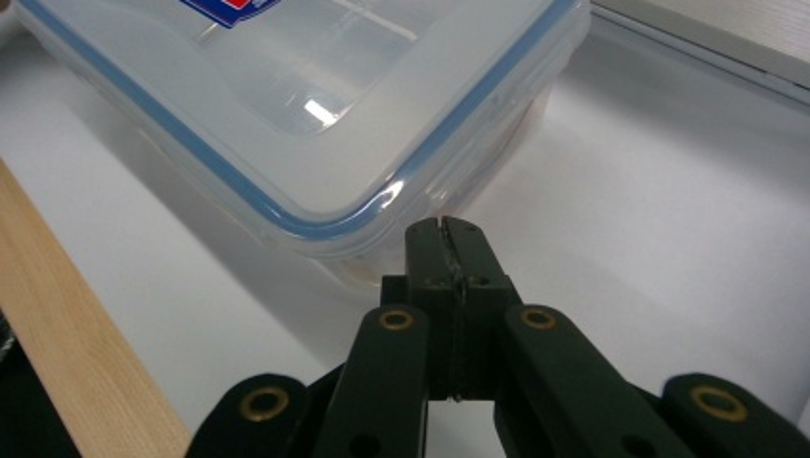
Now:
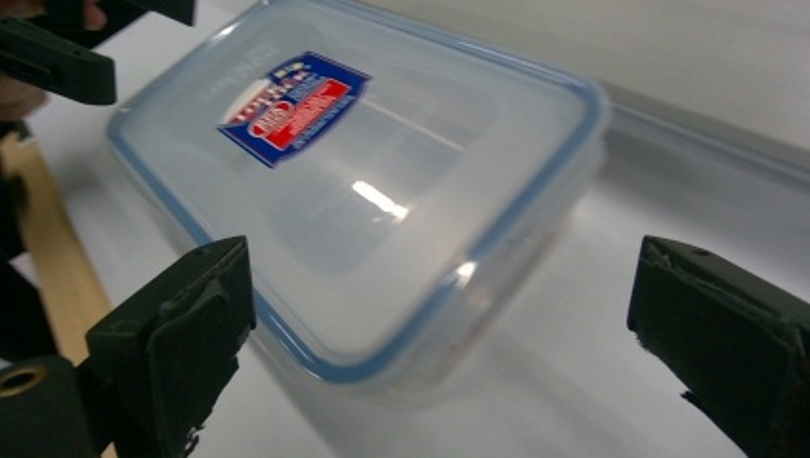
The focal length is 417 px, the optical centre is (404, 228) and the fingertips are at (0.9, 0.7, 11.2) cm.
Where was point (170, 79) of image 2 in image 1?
out of view
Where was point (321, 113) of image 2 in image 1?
out of view
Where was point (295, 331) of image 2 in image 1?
[263, 190]
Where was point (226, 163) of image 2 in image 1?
[173, 25]
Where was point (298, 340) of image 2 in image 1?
[268, 199]
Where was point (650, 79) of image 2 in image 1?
out of view
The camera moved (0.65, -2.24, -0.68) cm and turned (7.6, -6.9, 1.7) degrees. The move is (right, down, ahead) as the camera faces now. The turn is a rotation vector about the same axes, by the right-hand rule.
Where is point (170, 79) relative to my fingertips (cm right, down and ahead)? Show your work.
Same point in image 1: out of view, so can't triangulate
Depth ≈ 19.8 cm
Right of the camera ≈ -11.2 cm
Down from the camera ≈ -7.2 cm
Offset = (right, down, depth) - fingertips = (-11.2, -7.2, 19.8) - (0.9, 0.7, 11.2) = (-12.1, -7.9, 8.6) cm
Between the fingers? no
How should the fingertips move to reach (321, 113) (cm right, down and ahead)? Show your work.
Same point in image 1: out of view, so can't triangulate
Depth ≈ 15.7 cm
Right of the camera = (x - centre x) * depth / focal length = (321 - 404) * 15.7 / 417 = -3.1 cm
Down from the camera = (y - centre y) * depth / focal length = (113 - 228) * 15.7 / 417 = -4.3 cm
Offset = (right, down, depth) - fingertips = (-3.1, -4.3, 15.7) - (0.9, 0.7, 11.2) = (-4.0, -5.0, 4.5) cm
Between the fingers? no
